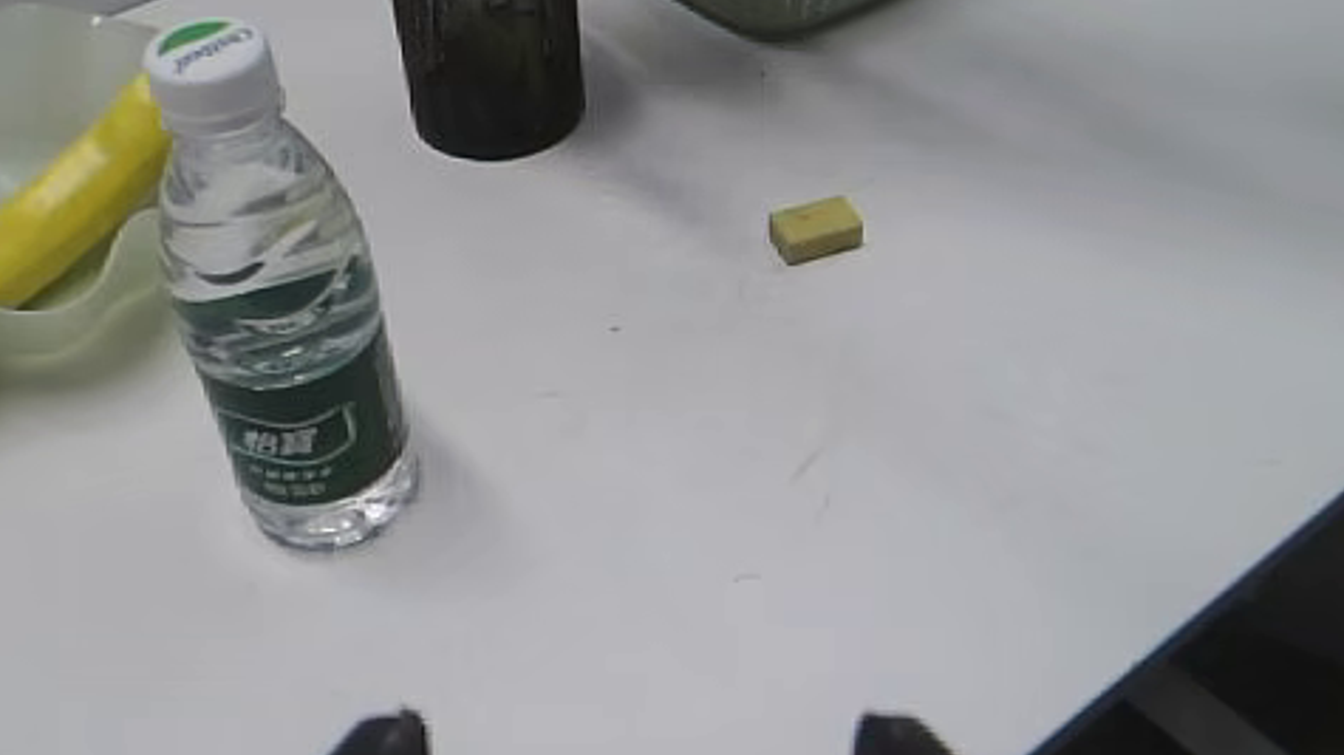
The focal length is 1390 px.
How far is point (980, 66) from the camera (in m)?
0.62
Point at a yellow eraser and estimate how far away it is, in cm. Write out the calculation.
Position in the image: (813, 230)
Edges: (774, 241), (859, 218)
Span in the image = sqrt((859 - 774)^2 + (241 - 218)^2) = 88 px
Real span ≈ 3.4 cm
Depth = focal length * real span / span in the image = 1390 * 3.4 / 88 = 53.7 cm
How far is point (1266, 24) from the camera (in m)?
0.64
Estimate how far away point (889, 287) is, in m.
0.53
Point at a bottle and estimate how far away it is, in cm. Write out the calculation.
Position in the image: (267, 253)
Edges: (176, 307), (368, 259)
Span in the image = sqrt((368 - 176)^2 + (307 - 259)^2) = 198 px
Real span ≈ 5.4 cm
Depth = focal length * real span / span in the image = 1390 * 5.4 / 198 = 37.9 cm
